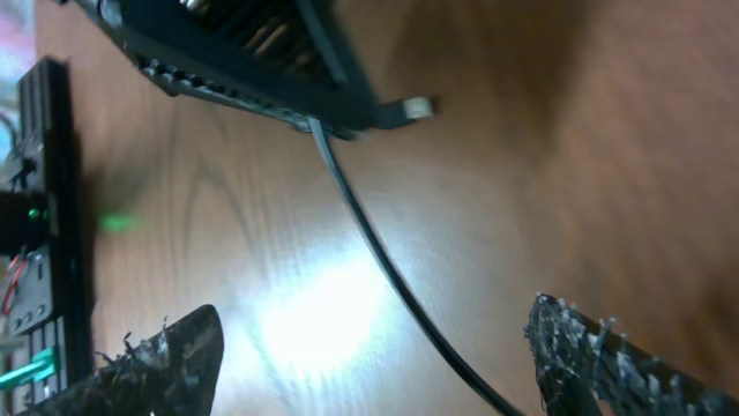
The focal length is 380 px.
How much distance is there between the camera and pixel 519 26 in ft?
0.70

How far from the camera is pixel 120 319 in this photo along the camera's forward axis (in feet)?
1.05

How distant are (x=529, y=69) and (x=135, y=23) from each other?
19.0 cm

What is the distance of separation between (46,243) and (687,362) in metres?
0.47

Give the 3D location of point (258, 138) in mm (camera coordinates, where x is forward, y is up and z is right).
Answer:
(287, 52, -83)

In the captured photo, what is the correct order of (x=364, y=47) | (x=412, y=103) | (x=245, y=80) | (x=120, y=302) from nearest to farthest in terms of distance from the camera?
(x=245, y=80), (x=412, y=103), (x=364, y=47), (x=120, y=302)

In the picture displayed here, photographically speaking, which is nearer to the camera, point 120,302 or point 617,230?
point 617,230

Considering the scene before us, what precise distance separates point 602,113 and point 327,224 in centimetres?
16.8

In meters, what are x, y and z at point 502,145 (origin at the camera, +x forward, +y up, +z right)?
(0.208, 0.034, 0.076)

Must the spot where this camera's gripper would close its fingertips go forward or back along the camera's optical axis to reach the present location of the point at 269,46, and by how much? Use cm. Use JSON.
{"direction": "forward", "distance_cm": 2.6}

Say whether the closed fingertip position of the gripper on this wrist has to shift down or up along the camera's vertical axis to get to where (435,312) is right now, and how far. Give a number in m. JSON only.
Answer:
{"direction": "down", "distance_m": 0.024}

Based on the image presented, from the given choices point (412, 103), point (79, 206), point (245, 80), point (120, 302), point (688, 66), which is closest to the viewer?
point (245, 80)

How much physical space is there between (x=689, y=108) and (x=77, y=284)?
47.0cm

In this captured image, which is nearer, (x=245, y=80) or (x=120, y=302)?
(x=245, y=80)

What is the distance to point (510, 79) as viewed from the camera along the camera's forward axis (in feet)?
0.69

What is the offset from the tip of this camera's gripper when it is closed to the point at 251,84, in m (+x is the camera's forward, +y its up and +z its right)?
(0.021, 0.073, -0.036)

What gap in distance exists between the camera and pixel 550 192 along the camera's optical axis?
0.19 m

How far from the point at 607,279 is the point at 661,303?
0.073 ft

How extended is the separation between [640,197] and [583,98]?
5.7cm

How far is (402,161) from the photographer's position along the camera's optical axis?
0.761 ft

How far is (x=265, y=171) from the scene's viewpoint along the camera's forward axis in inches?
10.95

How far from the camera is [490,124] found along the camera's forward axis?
0.699 feet

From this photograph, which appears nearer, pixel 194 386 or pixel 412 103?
pixel 194 386

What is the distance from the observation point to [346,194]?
245 mm

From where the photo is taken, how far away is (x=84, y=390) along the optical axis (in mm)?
61

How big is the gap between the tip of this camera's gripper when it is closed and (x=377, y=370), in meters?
0.14

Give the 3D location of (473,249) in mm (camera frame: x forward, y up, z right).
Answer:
(206, -23, 59)
